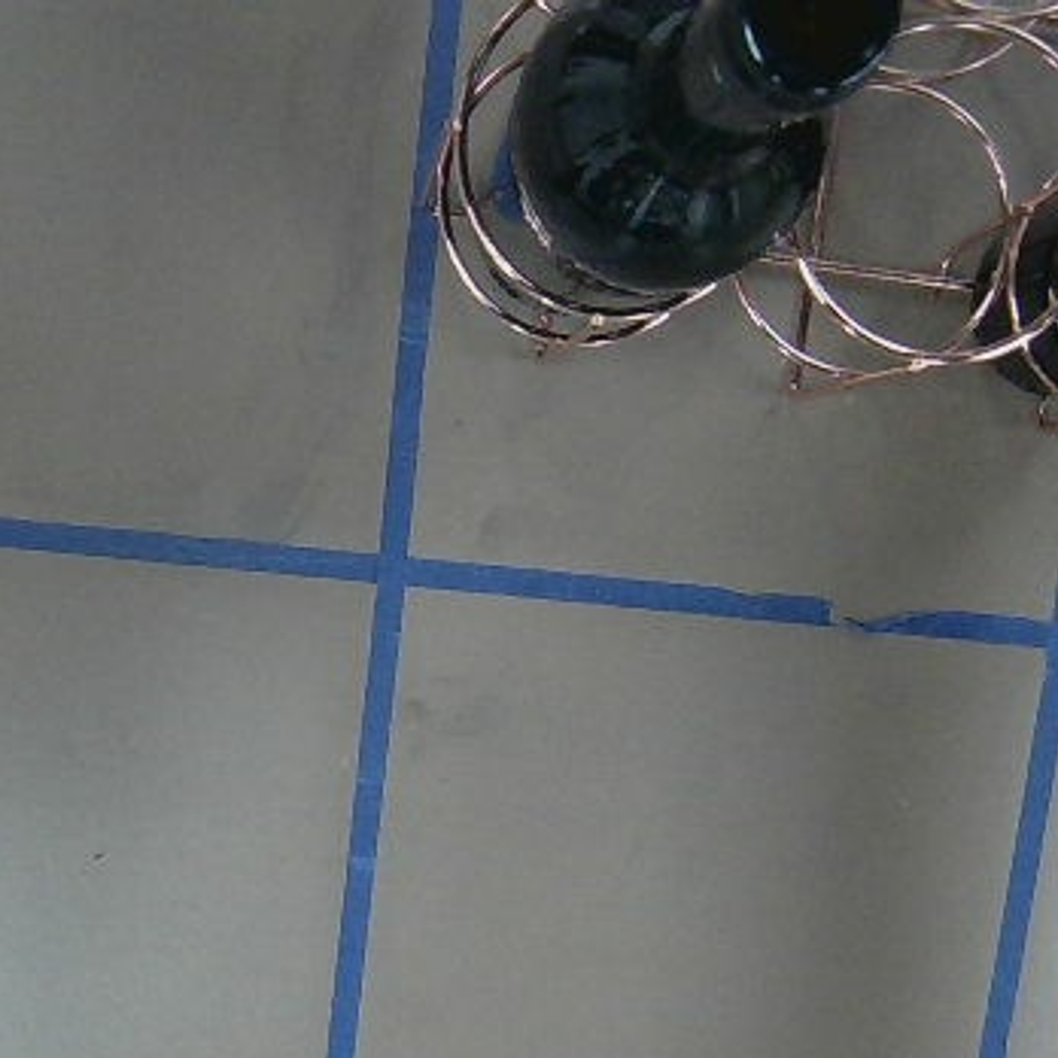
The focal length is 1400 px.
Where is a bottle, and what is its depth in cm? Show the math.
Location: (670, 138)
Endpoints: (512, 145), (825, 145)
Size in the image = 825 - 512 = 313 px
Physical size ≈ 6.8 cm
Distance from the camera = focal length · physical size / size in the image = 1400 · 6.8 / 313 = 30.4 cm
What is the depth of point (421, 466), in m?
0.476
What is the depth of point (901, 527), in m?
0.484
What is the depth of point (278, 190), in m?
0.462
